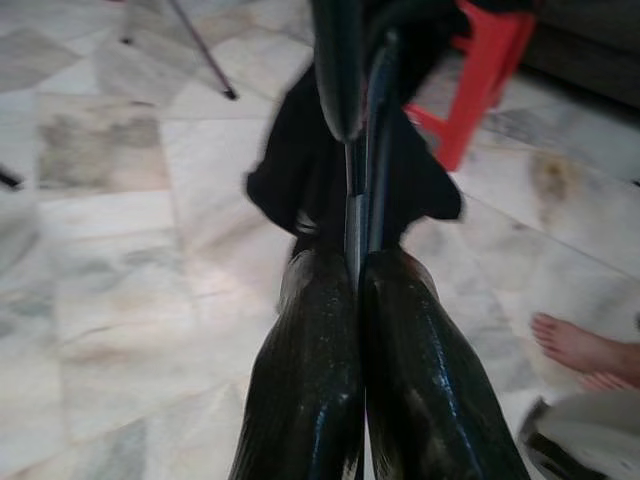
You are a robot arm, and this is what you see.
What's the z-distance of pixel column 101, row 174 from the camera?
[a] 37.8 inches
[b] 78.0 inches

a

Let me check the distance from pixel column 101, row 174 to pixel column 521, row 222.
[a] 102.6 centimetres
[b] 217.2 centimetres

a

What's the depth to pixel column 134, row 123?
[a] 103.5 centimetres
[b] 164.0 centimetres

a

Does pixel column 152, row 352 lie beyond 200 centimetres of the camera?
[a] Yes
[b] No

b

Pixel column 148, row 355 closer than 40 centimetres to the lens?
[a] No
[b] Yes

a

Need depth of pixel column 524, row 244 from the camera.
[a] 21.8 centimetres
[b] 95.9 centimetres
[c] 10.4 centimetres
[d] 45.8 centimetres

b

